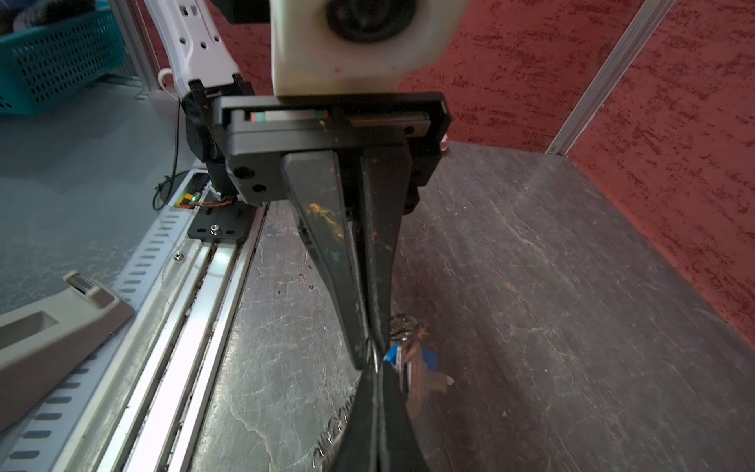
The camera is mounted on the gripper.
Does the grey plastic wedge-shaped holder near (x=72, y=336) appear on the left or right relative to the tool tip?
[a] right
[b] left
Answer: b
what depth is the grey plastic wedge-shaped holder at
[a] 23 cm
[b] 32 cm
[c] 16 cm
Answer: a
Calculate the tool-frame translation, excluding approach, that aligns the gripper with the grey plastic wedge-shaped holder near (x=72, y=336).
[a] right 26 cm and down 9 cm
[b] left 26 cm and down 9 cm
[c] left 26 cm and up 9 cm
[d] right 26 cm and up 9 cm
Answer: b
